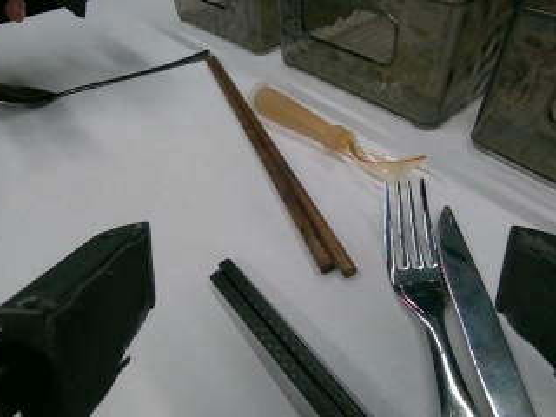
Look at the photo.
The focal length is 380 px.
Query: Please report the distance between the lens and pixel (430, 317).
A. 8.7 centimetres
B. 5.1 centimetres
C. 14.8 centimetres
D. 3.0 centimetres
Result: C
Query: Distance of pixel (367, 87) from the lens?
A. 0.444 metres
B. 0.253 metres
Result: B
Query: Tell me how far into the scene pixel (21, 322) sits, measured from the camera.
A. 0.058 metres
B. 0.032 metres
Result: A
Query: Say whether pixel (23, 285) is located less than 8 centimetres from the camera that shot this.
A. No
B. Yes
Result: A
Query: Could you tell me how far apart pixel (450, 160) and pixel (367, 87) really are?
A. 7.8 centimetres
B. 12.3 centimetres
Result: A
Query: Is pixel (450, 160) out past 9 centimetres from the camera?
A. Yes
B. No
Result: A
